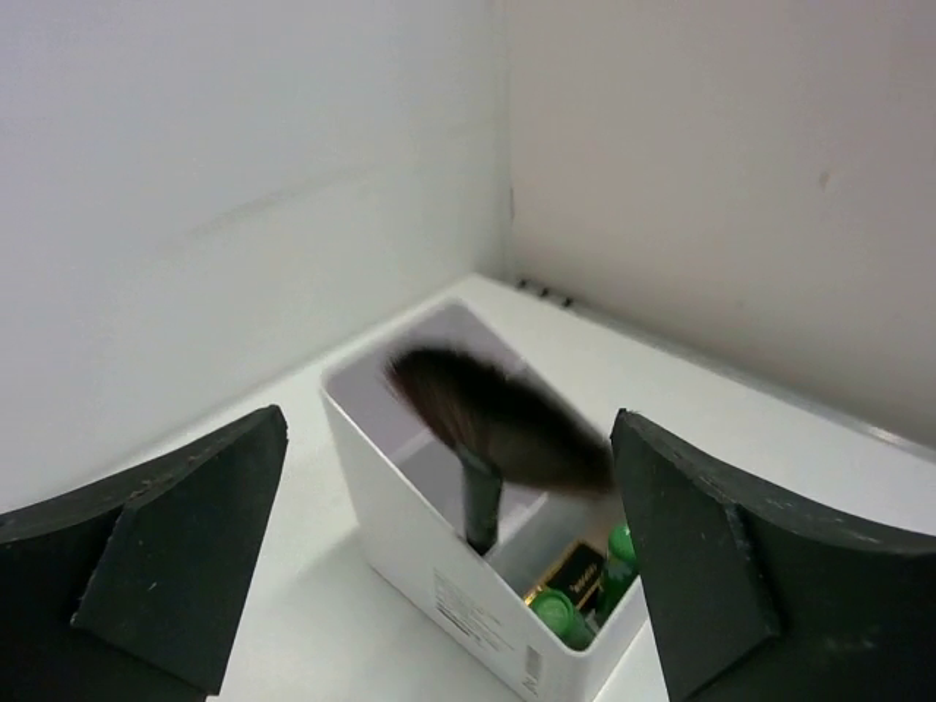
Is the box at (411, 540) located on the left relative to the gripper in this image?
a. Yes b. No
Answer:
a.
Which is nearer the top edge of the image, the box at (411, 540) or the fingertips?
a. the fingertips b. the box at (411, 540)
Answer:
a.
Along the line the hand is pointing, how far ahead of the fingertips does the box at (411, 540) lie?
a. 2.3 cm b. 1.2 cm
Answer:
a.
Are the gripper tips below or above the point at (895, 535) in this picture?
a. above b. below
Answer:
a.
